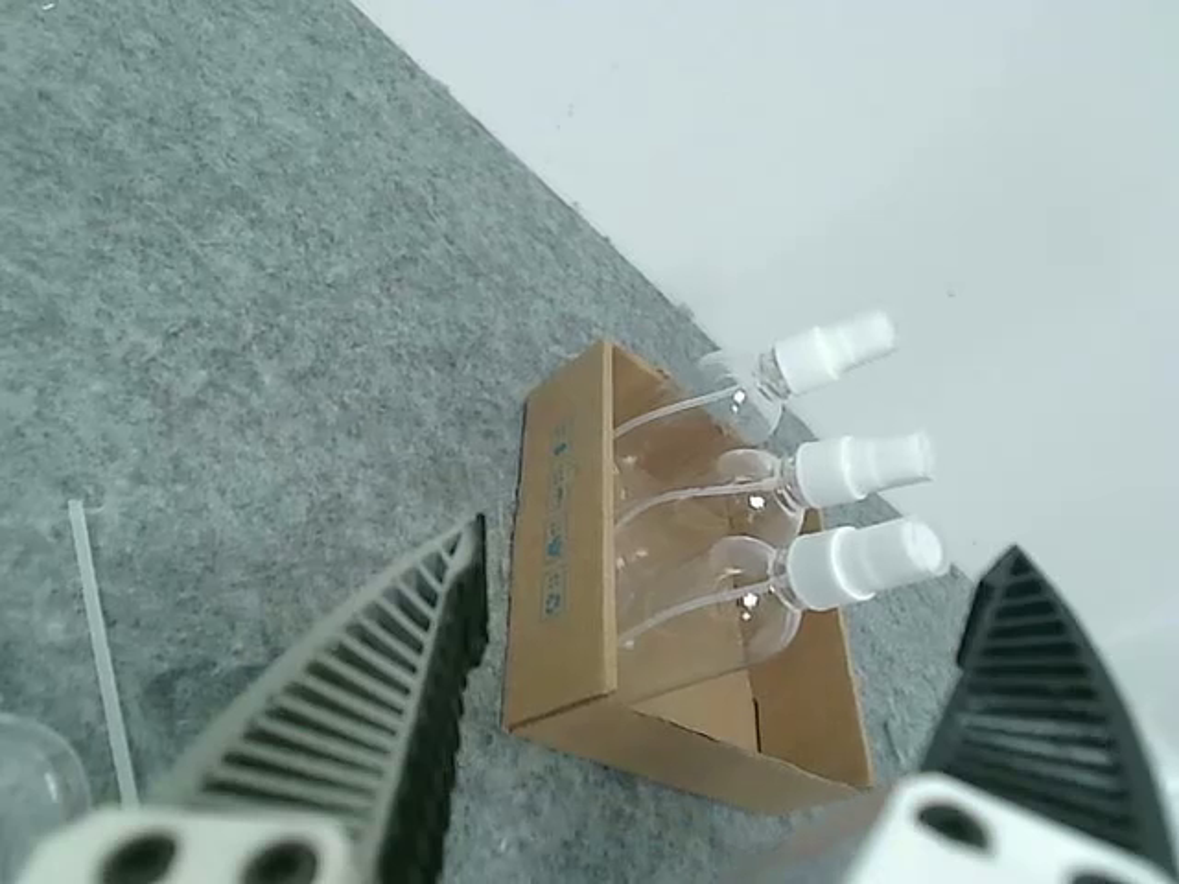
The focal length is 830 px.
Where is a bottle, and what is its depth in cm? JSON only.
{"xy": [723, 612], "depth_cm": 26.2}
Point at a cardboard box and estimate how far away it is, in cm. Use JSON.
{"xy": [767, 737], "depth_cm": 33.1}
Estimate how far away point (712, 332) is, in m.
0.496
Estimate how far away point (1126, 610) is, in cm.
57.1
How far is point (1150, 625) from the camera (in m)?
0.573
